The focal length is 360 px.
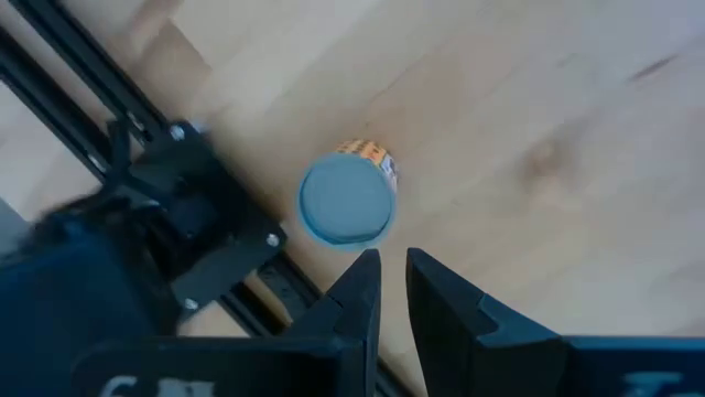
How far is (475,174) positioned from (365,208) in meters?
0.10

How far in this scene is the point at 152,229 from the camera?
0.742 ft

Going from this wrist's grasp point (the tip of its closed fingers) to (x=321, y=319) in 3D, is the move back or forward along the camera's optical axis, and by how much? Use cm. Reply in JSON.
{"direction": "back", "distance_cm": 4.6}

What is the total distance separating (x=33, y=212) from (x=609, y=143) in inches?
19.57

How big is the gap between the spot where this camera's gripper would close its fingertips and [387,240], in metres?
0.19

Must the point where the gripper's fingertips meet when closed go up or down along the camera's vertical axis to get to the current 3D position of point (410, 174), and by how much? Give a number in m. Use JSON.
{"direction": "up", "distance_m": 0.040}

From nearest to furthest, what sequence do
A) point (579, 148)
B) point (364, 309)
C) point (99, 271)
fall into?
1. point (364, 309)
2. point (99, 271)
3. point (579, 148)

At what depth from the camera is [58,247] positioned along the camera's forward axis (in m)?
0.15

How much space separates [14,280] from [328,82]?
0.666 ft

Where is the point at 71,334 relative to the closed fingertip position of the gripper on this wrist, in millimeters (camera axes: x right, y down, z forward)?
(-129, 36, 38)

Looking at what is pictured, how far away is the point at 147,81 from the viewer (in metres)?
0.28

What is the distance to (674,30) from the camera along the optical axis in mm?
216

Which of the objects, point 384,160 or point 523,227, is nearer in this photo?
point 384,160

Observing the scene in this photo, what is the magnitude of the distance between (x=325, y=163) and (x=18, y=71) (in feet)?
0.86

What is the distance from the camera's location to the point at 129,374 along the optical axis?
1.44 inches

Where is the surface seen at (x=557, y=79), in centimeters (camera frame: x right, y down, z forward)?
(13.4, -8.1, 23.4)

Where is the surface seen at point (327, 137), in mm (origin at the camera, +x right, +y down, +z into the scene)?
(-22, -50, 273)

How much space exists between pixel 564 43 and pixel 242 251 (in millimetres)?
267

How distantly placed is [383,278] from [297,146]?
13.2 centimetres

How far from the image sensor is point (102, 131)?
0.956ft

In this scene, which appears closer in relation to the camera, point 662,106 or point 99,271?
point 99,271

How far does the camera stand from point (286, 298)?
29.9cm

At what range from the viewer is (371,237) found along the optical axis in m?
0.22

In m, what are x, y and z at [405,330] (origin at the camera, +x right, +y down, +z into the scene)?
(0.045, 0.115, 0.322)

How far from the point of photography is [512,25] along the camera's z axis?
228mm

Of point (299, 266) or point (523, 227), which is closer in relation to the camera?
point (523, 227)

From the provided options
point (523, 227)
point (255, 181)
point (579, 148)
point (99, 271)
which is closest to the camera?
point (99, 271)
